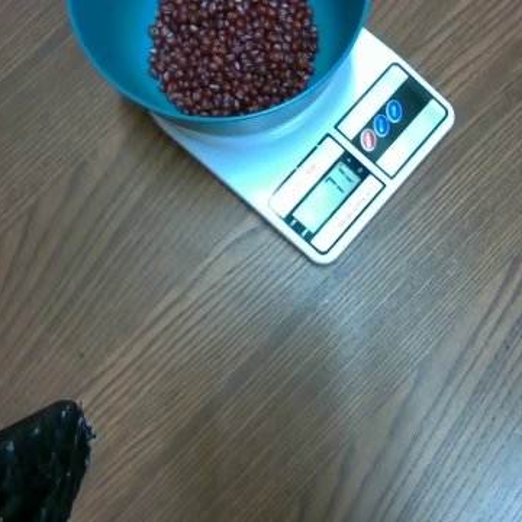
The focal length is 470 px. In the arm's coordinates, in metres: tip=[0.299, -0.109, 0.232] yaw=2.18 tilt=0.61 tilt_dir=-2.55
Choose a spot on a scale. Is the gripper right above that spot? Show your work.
Scale: at (318, 168)
Where the gripper would land: (313, 361)
Error right in the picture ≈ 0.002 m
Error up in the picture ≈ 0.133 m
Picture right, in the arm's axes = (cos(yaw), sin(yaw)) = (cos(2.18), sin(2.18)) = (-0.572, 0.820)
Picture up, in the arm's axes = (-sin(yaw), cos(yaw)) = (-0.820, -0.572)
Move = error right × picture right + error up × picture up = 0.002 × (-0.572, 0.820) + 0.133 × (-0.820, -0.572) = (-0.110, -0.074) m
Target = tip + move = (0.299, -0.109) + (-0.110, -0.074) = (0.189, -0.183) m
Distance to move = √((-0.110)² + (-0.074)²) = 0.133 m
Lined up (within 0.02 m)? 0.133 ≥ 0.02, so no
